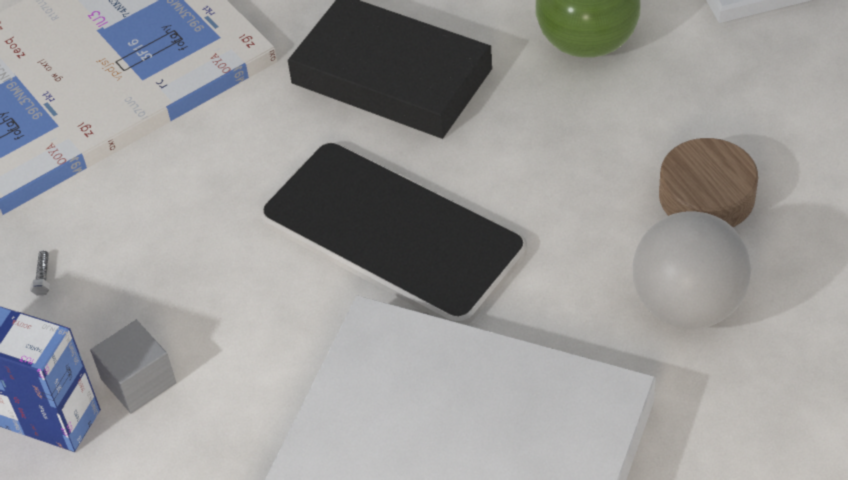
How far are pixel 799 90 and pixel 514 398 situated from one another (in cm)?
28.7

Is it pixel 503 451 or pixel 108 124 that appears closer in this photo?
pixel 503 451

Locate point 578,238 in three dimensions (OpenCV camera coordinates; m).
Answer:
(0.086, -0.001, 0.969)

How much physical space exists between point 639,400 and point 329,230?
20.8cm

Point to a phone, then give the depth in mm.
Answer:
(395,233), 969 mm

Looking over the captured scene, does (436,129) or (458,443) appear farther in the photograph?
(436,129)

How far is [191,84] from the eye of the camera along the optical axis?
1.044m

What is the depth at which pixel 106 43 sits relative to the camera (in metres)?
1.070

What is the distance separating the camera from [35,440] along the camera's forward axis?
908 mm

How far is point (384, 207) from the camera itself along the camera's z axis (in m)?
0.981

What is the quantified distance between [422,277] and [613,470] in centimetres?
16.5

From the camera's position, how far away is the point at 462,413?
0.872 meters

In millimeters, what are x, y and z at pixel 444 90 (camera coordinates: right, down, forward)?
(12, -87, 1016)

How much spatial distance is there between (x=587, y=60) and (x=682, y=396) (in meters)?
0.246

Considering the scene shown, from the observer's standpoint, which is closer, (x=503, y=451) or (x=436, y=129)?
(x=503, y=451)

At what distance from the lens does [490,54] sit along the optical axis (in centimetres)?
104.2

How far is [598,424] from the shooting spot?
86.4 cm

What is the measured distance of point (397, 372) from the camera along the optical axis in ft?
2.921

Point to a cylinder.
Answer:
(709, 180)
